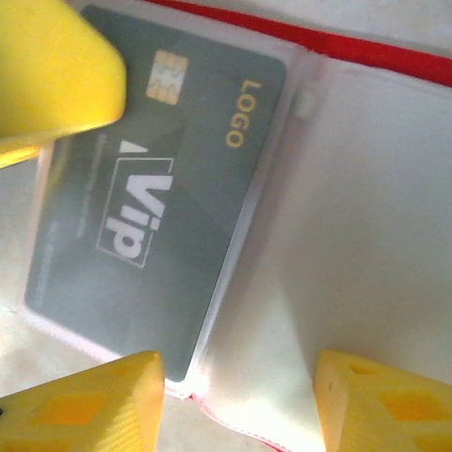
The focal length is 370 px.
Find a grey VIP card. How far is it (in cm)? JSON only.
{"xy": [147, 188], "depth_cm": 9.5}
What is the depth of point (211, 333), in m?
0.097
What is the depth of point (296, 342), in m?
0.090
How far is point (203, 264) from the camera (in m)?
0.093
